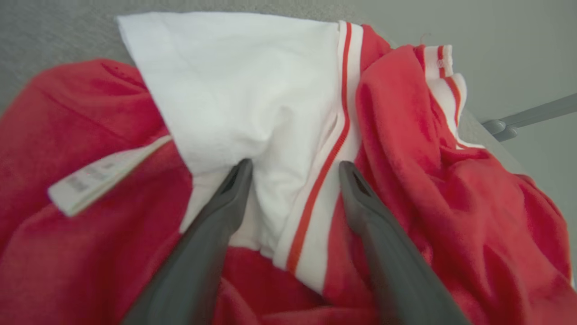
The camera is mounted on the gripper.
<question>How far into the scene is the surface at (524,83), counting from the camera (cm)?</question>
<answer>It's roughly 38.3 cm from the lens.</answer>
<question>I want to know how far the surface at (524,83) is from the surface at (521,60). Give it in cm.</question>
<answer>Approximately 5.6 cm.</answer>
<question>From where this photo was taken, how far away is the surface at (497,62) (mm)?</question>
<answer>376 mm or so.</answer>
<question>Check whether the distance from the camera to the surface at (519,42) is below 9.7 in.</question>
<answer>Nope</answer>
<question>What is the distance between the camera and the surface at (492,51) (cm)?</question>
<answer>Its depth is about 36.5 cm.</answer>
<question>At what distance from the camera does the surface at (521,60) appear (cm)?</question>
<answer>Looks like 35.4 cm.</answer>
